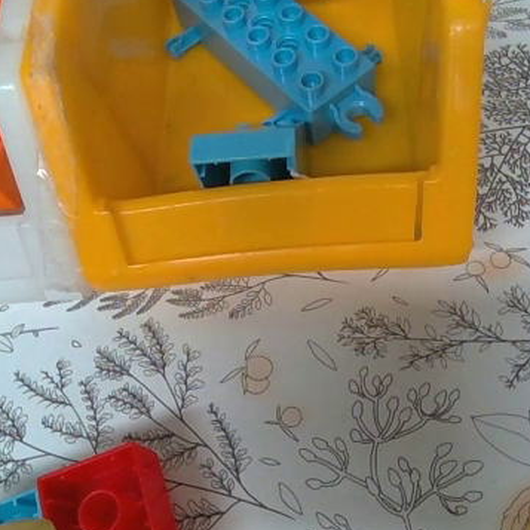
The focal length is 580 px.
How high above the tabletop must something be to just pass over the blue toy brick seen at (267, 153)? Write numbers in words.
Five centimetres.
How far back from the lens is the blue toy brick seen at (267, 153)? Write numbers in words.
Seventeen centimetres.
